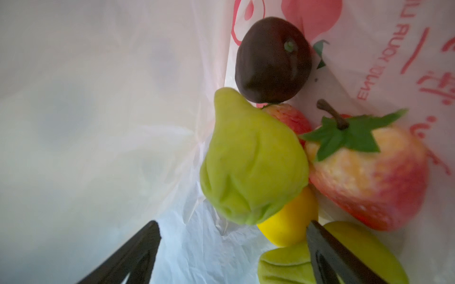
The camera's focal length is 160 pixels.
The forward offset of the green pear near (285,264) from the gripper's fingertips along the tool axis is 0.6 cm.
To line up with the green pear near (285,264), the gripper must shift right.
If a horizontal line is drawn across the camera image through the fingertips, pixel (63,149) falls above it.
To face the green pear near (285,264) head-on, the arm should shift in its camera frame down.
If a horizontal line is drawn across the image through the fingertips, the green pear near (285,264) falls below it.
